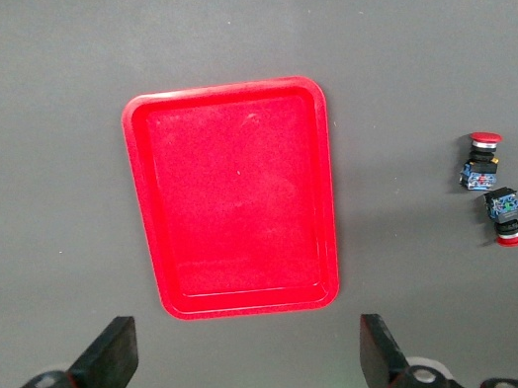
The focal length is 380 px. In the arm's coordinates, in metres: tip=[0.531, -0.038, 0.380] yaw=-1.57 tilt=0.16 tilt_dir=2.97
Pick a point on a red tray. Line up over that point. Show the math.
Red tray: at (229, 159)
Where the gripper would land: (274, 172)
Gap right in the image: about -0.061 m
Gap up in the image: about 0.020 m
Image right, in the arm's axes = (cos(yaw), sin(yaw)) = (cos(-1.57), sin(-1.57)) = (0.001, -1.000)
Image up, in the arm's axes = (-sin(yaw), cos(yaw)) = (1.000, 0.001)
Move = gap right * image right + gap up * image up = -0.061 * (0.001, -1.000) + 0.020 * (1.000, 0.001) = (0.020, 0.061) m
New position = tip + move = (0.531, -0.038) + (0.020, 0.061) = (0.551, 0.023) m
Length of the move = sqrt(0.020^2 + 0.061^2) = 0.064 m
Lined up to begin with (within 0.02 m)? 0.064 >= 0.02, so no
